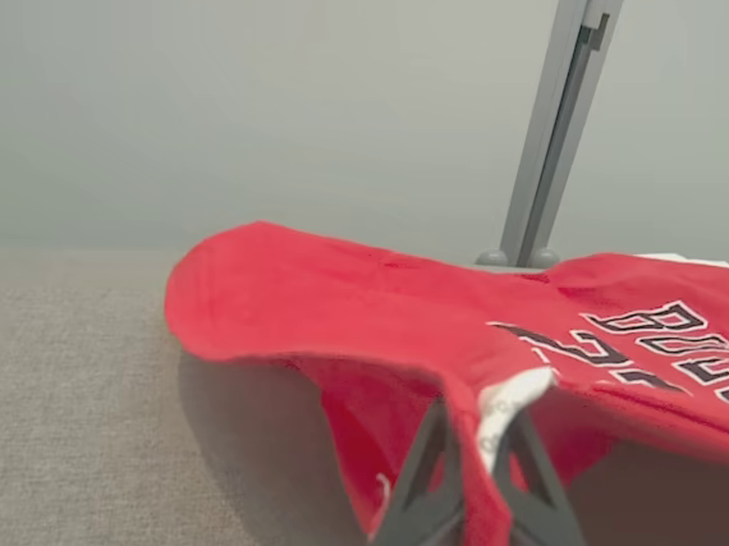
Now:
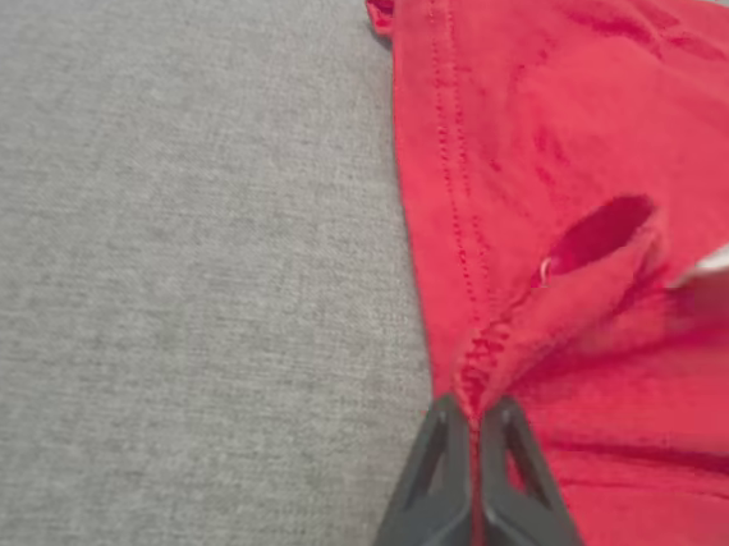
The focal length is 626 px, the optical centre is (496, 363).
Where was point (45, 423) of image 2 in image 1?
out of view
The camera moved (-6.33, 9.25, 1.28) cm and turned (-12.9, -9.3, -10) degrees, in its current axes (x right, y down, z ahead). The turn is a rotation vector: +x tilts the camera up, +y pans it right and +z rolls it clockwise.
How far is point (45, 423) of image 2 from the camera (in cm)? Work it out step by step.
Same point in image 1: out of view, so can't triangulate
Estimated depth ~ 11.0 cm
